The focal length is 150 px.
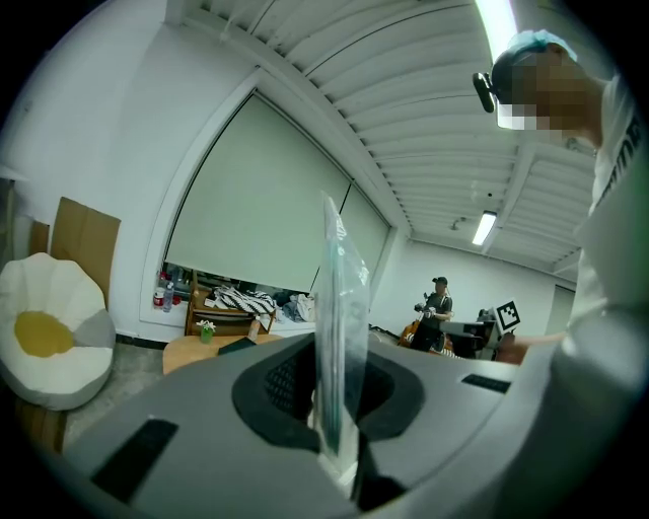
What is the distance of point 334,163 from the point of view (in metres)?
1.91

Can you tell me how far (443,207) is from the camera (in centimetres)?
235.9

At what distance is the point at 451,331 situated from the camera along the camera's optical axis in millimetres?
273

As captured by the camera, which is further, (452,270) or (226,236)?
(452,270)

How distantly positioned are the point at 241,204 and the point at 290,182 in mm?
595

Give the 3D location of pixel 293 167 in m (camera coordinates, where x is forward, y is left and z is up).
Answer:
(1.565, 0.344, 1.055)

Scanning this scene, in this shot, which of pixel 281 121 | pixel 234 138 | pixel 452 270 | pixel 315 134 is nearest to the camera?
pixel 234 138

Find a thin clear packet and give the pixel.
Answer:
(340, 325)

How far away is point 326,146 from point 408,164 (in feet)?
3.90

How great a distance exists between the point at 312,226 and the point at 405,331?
10.371 feet

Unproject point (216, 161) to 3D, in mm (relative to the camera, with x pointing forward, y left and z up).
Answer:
(1050, 945, 875)

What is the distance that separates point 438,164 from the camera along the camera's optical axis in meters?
1.56

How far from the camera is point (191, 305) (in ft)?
2.64

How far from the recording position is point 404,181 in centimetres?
224.9

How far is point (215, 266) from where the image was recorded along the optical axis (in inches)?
50.33

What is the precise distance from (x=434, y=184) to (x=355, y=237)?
1.57 m

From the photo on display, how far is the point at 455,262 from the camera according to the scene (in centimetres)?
317.0
